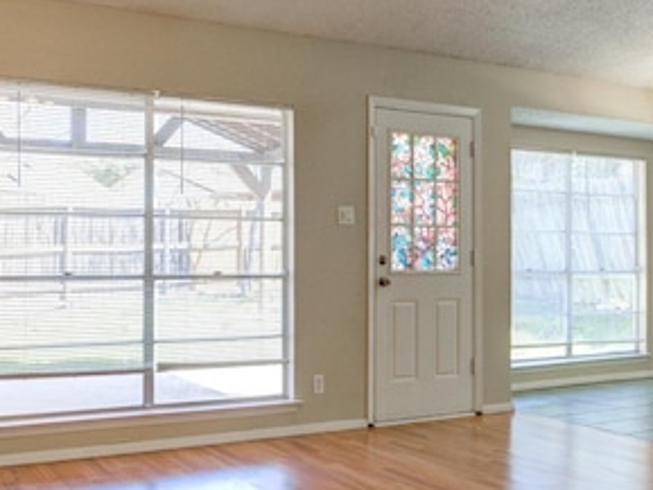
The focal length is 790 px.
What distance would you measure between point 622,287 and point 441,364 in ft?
10.3

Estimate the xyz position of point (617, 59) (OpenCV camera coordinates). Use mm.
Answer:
(2213, -1423, 6274)

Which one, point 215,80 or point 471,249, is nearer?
point 215,80

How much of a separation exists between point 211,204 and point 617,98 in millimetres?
3840

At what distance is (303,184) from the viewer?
16.9ft

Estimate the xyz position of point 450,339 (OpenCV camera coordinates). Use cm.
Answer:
(88, 68, 577)

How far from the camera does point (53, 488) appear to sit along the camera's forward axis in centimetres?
375

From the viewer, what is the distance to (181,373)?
187 inches

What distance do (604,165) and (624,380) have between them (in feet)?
6.75

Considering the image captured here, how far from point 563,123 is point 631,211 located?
5.32ft

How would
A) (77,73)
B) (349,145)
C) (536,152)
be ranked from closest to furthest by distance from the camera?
1. (77,73)
2. (349,145)
3. (536,152)

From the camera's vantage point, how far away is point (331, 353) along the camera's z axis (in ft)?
17.1

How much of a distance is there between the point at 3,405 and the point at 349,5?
3.11m

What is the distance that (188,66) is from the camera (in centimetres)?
473

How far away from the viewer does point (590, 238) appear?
783 centimetres

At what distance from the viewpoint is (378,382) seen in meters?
5.40

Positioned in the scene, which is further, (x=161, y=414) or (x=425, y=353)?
(x=425, y=353)

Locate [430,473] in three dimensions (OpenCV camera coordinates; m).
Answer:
(0.54, 1.20, 4.23)

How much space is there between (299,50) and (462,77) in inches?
53.8

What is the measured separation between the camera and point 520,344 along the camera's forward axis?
23.9 feet

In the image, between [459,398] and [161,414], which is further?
[459,398]

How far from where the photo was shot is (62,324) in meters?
4.35

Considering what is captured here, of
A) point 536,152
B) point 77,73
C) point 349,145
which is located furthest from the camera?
point 536,152
